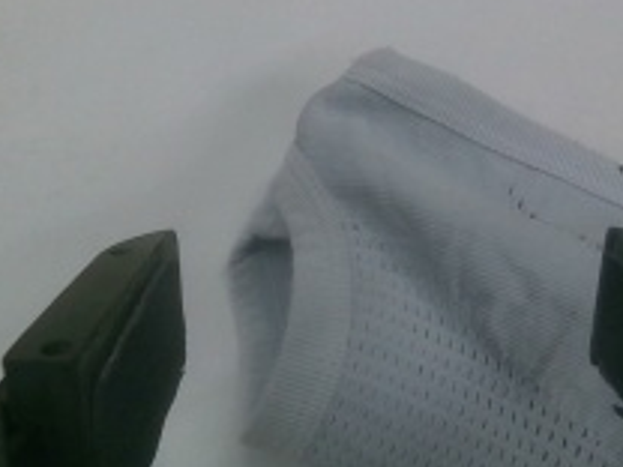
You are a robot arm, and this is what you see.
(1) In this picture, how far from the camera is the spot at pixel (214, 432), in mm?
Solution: approximately 177 mm
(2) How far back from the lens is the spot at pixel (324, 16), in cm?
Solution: approximately 23.6 cm
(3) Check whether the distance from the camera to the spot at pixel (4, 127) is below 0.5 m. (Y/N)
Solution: Y
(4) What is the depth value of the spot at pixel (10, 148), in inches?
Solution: approximately 7.6 in
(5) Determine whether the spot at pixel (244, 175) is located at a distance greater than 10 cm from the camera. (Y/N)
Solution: Y
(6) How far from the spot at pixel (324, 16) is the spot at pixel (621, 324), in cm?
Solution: approximately 17.4 cm
